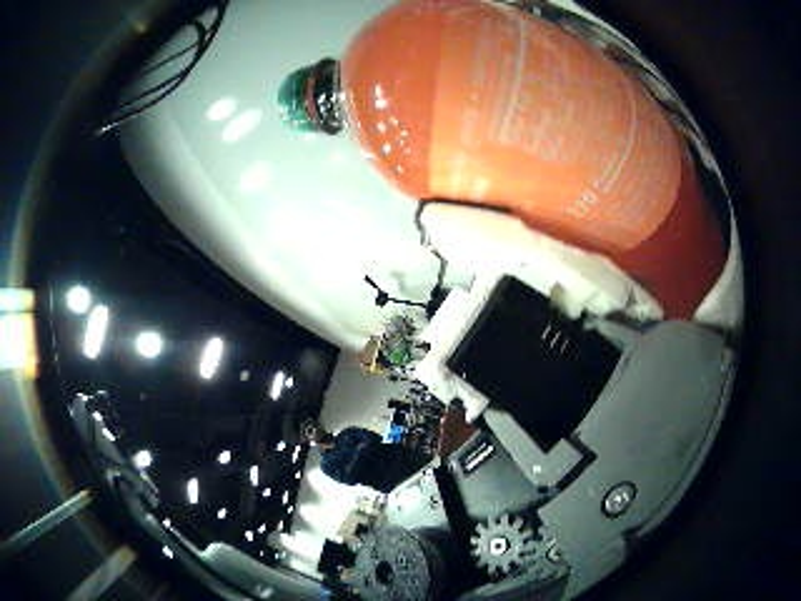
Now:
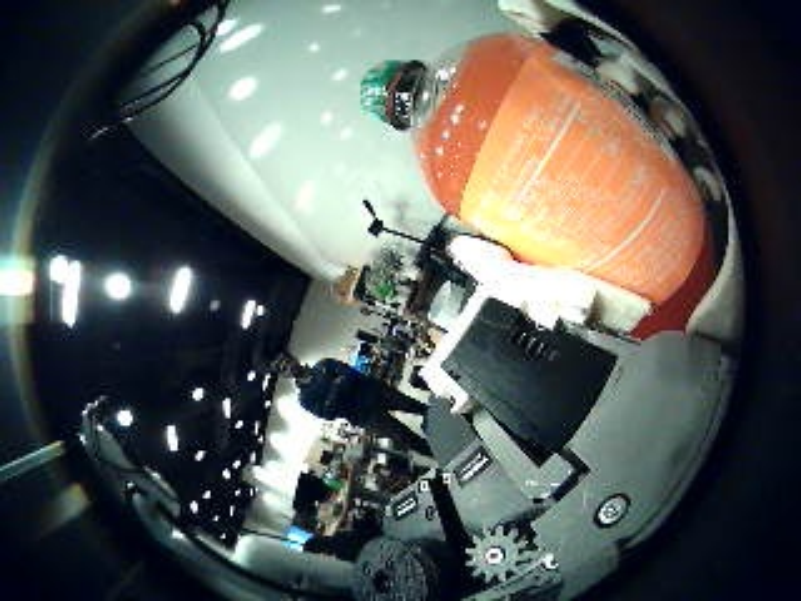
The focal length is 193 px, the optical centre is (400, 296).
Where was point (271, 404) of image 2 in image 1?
[302, 476]
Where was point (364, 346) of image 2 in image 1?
[396, 415]
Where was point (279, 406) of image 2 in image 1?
[310, 479]
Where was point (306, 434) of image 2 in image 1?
[340, 507]
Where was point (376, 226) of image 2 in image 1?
[382, 297]
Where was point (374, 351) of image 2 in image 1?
[408, 419]
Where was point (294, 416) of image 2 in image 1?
[325, 488]
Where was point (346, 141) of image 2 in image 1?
[340, 228]
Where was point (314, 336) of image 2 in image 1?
[345, 410]
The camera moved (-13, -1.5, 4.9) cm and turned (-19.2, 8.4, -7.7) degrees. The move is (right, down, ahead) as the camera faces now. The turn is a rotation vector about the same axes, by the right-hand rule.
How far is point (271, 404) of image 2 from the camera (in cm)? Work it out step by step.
In image 1: (302, 476)
Lens distortion: too large to triangulate
Depth ≈ 479.4 cm
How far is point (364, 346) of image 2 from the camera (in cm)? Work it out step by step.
In image 1: (396, 415)
Lens distortion: too large to triangulate
Depth ≈ 554.1 cm
